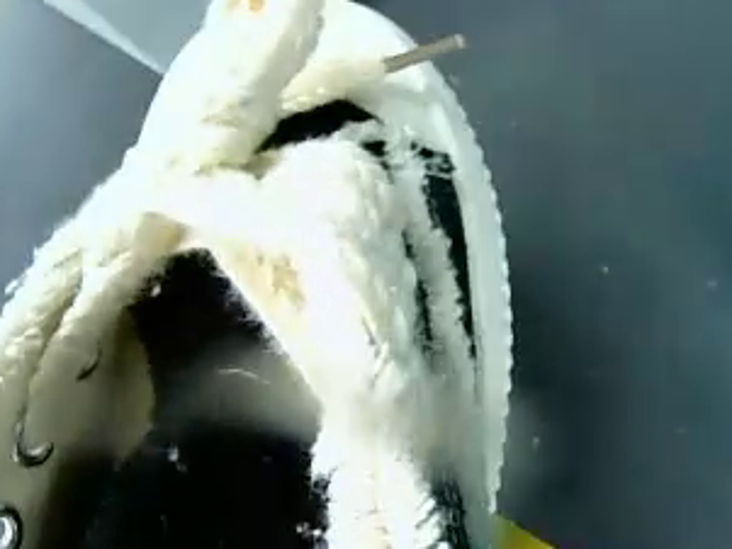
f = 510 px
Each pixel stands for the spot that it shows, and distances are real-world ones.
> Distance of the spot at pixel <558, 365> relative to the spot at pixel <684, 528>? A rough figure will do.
About 4in
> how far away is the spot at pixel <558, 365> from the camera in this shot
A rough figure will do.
About 8in
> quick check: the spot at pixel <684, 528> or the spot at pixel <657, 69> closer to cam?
The spot at pixel <684, 528>
